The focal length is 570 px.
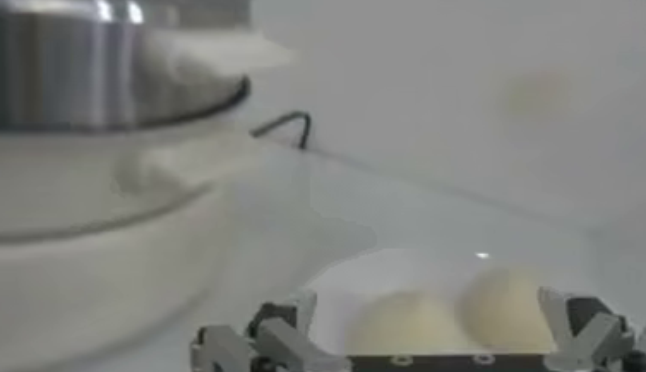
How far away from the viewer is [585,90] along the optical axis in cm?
57.0

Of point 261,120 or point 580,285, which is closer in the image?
point 580,285

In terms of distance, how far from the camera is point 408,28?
62.6cm

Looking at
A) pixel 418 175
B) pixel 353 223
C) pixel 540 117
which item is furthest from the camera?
pixel 418 175

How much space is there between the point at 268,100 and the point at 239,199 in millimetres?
237

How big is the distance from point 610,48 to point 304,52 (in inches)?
13.69

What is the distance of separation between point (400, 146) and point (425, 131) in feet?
0.12

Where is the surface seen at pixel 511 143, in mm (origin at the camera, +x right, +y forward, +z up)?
(213, 615, 48)

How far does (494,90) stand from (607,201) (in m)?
0.18

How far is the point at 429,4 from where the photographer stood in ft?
2.01

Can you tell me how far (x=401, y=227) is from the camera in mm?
563

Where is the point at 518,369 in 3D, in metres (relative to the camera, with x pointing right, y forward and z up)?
(0.054, 0.152, -0.051)

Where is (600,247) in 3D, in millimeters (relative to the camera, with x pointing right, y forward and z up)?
(317, 610, -71)

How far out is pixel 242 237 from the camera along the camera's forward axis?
0.47 metres

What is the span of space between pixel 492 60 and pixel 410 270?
279mm

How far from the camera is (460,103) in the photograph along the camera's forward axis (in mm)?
626

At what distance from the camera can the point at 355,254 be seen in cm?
49.2

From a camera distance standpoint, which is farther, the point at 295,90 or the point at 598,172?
the point at 295,90

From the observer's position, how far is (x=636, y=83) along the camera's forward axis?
0.55 m

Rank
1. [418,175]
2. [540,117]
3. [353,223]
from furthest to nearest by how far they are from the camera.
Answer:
[418,175], [540,117], [353,223]

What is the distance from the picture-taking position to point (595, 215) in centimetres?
59.9

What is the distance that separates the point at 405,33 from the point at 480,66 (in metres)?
0.09

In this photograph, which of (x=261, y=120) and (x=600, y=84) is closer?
(x=600, y=84)
